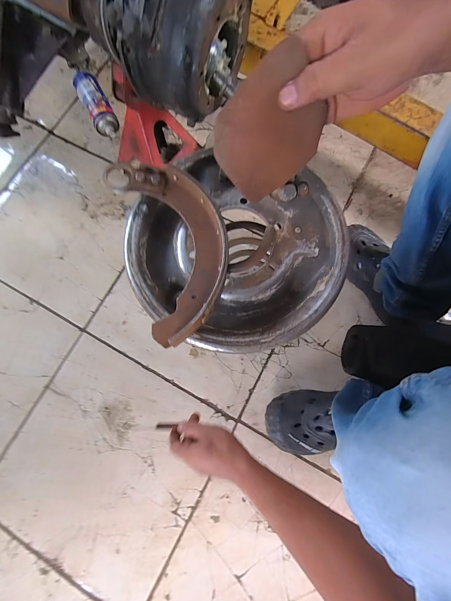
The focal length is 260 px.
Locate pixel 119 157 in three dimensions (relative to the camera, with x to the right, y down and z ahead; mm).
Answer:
(-276, -372, 688)

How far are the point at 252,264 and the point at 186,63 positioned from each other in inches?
10.67

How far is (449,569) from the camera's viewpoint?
137 mm

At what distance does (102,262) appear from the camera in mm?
641

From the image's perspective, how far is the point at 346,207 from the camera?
66.7 cm

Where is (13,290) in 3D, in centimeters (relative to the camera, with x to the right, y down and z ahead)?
(-49.7, -2.3, 62.2)

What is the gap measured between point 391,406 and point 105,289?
59.9cm

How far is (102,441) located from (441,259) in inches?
27.89

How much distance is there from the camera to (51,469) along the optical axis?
0.541 m

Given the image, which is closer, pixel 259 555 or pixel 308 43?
pixel 308 43

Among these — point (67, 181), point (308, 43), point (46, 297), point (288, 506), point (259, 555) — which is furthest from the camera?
point (67, 181)

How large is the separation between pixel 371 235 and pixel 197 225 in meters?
0.462

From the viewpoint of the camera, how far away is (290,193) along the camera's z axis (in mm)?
339

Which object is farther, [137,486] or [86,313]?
[86,313]

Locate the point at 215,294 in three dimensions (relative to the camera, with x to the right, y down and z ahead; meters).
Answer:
(-0.010, -0.006, 0.269)

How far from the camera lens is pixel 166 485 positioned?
53.5 cm

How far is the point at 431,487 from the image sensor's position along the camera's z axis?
146 mm

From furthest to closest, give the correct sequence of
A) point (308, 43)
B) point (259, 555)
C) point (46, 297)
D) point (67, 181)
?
point (67, 181) > point (46, 297) > point (259, 555) > point (308, 43)

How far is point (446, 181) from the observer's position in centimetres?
34.3

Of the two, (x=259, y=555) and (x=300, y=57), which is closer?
(x=300, y=57)

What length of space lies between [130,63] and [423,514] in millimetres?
553

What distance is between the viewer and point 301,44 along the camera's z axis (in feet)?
0.622

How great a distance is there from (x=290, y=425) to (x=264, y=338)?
0.295 metres
